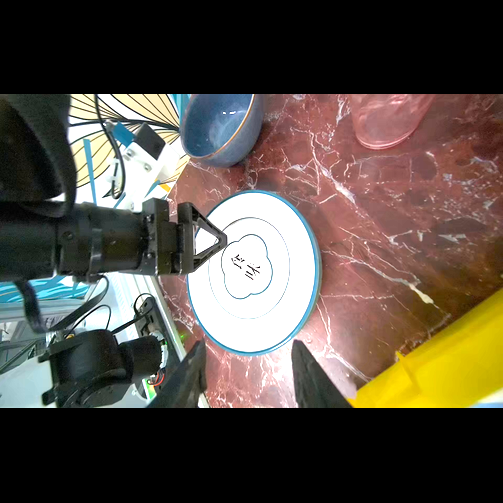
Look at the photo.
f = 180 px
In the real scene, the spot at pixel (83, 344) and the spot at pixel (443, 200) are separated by 43.5 centimeters, point to point.
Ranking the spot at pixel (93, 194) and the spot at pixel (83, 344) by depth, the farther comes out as the spot at pixel (93, 194).
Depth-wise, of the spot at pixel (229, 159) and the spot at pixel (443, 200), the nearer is the spot at pixel (443, 200).
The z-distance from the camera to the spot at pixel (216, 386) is 27.0 centimeters.
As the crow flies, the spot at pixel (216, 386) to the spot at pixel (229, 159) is 32.2 centimeters.
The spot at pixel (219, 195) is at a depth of 32.2 centimeters.
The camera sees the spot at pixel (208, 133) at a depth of 30.9 centimeters.
